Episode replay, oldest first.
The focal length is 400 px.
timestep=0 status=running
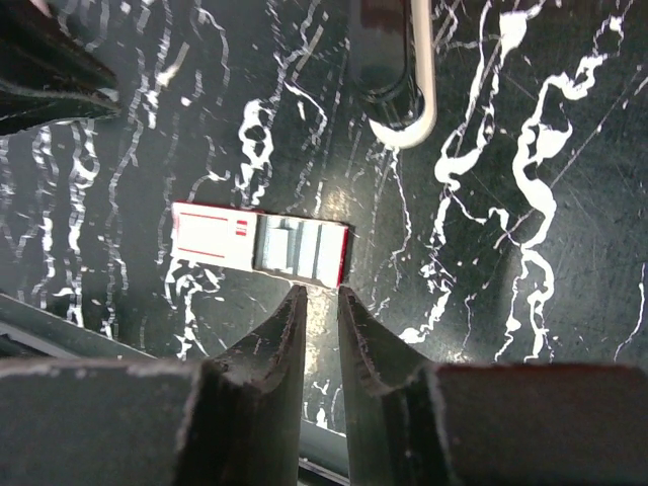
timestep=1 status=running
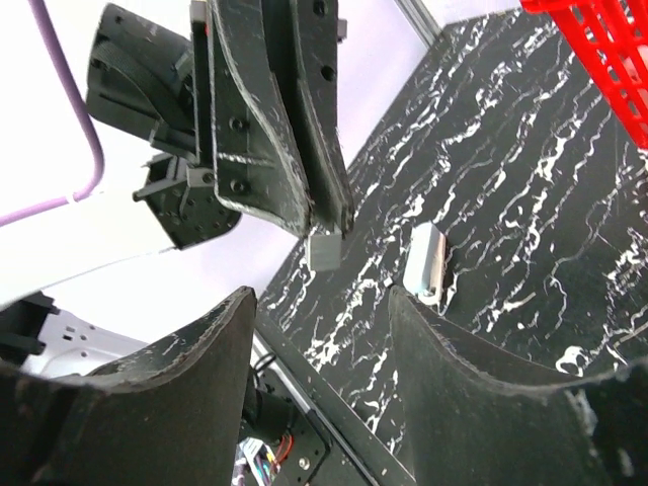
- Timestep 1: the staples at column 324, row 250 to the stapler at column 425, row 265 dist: 36.4 cm
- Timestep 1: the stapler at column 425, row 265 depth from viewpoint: 48.8 cm
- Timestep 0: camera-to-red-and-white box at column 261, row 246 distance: 25.9 cm
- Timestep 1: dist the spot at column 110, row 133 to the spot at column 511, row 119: 62.1 cm
